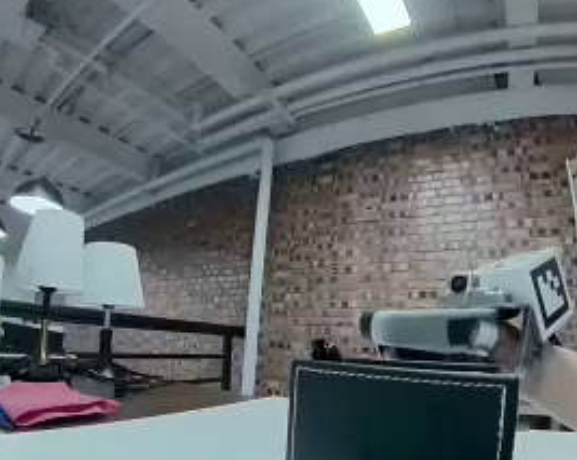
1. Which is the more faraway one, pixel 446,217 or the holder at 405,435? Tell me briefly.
Pixel 446,217 sits farther back.
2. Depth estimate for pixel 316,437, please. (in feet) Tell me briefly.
Its depth is about 0.6 feet.
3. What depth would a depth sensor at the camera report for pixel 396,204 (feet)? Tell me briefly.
That's 7.9 feet.
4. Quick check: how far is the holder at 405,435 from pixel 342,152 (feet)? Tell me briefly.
Estimated: 9.3 feet.
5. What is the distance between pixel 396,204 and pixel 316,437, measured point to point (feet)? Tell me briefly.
Around 7.9 feet.
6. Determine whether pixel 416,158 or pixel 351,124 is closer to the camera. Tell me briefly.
Closer: pixel 416,158
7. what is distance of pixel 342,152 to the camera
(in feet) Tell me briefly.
It's about 9.3 feet away.
